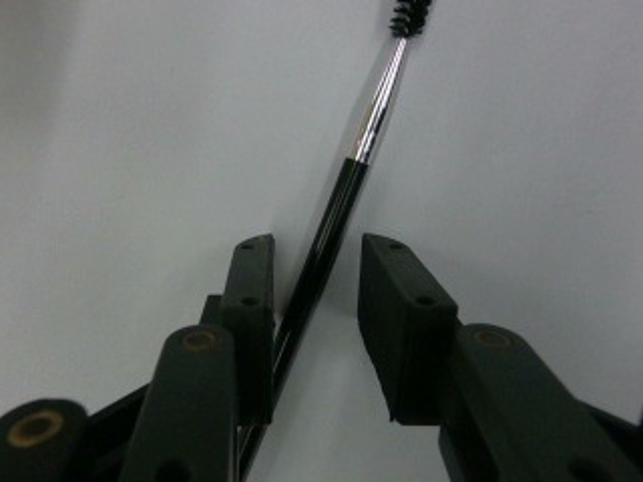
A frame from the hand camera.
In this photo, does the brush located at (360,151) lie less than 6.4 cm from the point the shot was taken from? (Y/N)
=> N
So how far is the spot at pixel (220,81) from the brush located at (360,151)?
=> Around 4.0 cm, point to point.
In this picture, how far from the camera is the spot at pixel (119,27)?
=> Around 10.7 cm.
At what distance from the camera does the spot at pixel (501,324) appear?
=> Estimated at 11.5 cm.
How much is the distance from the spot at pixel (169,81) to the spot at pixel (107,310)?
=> roughly 6.4 cm
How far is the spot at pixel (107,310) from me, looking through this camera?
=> I'd estimate 11.5 cm.
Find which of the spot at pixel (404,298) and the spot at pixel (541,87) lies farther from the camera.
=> The spot at pixel (541,87), by depth.
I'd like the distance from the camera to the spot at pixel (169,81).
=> Roughly 10.9 cm from the viewpoint.
